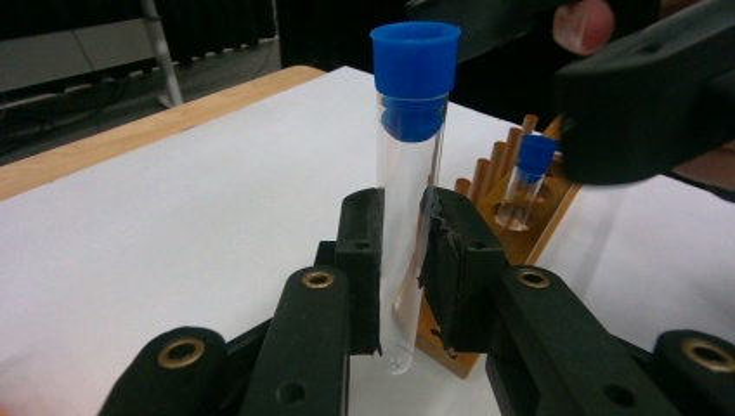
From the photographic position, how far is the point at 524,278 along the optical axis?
0.234 feet

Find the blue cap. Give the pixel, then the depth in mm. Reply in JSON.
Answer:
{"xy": [415, 78], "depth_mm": 61}

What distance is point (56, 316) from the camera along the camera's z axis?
0.759ft

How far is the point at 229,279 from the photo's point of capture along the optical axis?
10.27 inches

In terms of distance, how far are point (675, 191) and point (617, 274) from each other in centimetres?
16.2

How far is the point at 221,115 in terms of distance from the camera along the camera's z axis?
18.91 inches

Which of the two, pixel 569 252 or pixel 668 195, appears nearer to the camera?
pixel 569 252

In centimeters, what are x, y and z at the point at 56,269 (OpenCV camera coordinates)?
(-21.6, 4.2, 25.8)

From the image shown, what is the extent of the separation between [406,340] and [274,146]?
326 millimetres

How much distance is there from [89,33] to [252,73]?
80.9 cm

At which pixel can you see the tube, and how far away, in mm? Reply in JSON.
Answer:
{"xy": [408, 215], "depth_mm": 77}

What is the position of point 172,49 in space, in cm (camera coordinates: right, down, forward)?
(-105.7, -86.4, 202.3)

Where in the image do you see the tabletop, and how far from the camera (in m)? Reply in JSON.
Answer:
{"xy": [174, 226], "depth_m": 0.296}

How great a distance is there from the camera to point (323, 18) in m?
1.241

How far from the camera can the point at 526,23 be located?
127 millimetres

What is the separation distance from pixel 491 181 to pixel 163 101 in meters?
1.869

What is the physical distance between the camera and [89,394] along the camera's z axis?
19.8cm

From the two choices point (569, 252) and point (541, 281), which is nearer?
point (541, 281)

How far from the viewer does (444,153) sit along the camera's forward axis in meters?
0.404

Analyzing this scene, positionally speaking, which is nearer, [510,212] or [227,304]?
[510,212]
